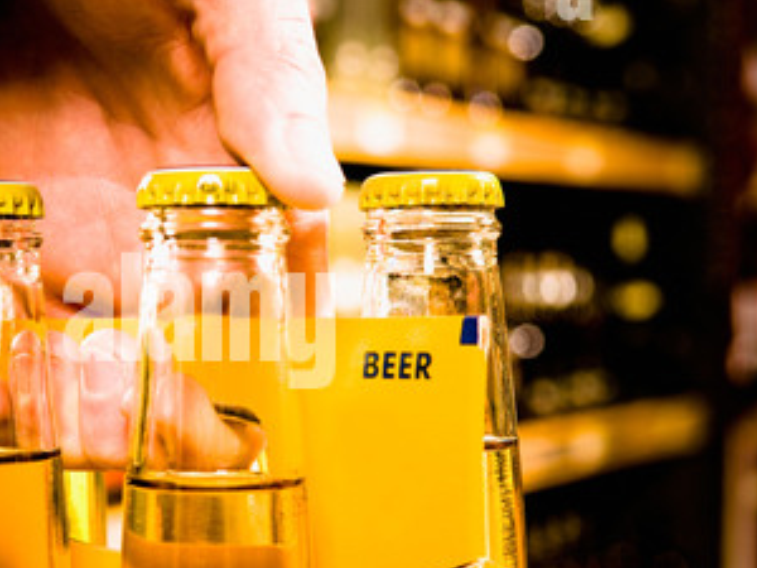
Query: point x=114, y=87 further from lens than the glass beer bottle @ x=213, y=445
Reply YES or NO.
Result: YES
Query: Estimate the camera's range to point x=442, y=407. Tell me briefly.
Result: Roughly 16.1 in.
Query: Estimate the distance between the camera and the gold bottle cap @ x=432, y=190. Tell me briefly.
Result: Estimated at 16.6 in.
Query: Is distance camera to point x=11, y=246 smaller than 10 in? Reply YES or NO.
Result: NO
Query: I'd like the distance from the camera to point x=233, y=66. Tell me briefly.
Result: 18.4 in, roughly.
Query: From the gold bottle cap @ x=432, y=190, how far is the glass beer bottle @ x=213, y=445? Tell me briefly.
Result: roughly 3.3 in
